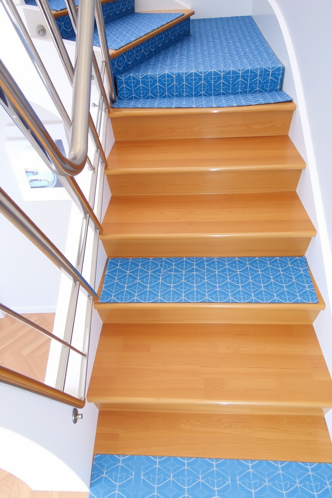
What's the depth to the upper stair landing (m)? Maybe 2.13 meters.
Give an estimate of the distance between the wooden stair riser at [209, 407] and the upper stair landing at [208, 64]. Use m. They're about 1.63 meters apart.
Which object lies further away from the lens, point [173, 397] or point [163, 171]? It's point [163, 171].
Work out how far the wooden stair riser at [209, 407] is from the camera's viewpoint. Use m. Somewhere near 1.56 meters.
